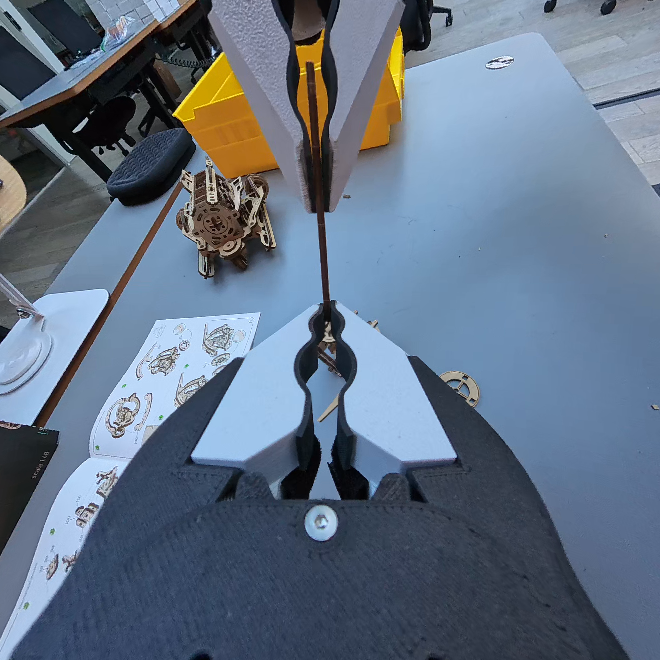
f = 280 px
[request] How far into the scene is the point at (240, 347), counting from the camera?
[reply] Looks like 27.0 cm.
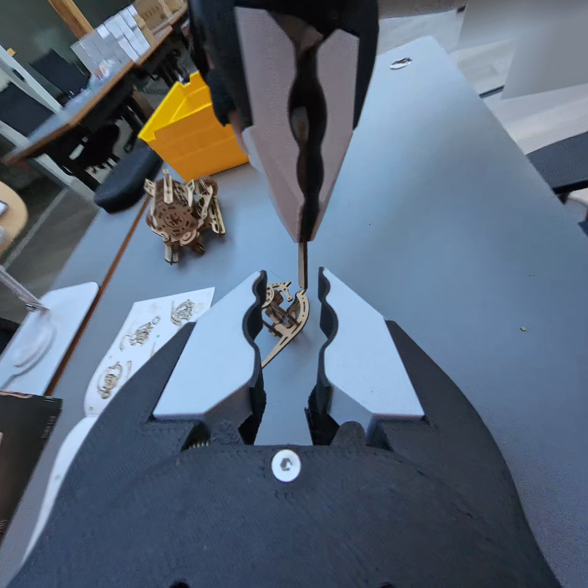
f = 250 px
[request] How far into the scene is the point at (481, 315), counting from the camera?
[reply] Looks like 18.9 cm.
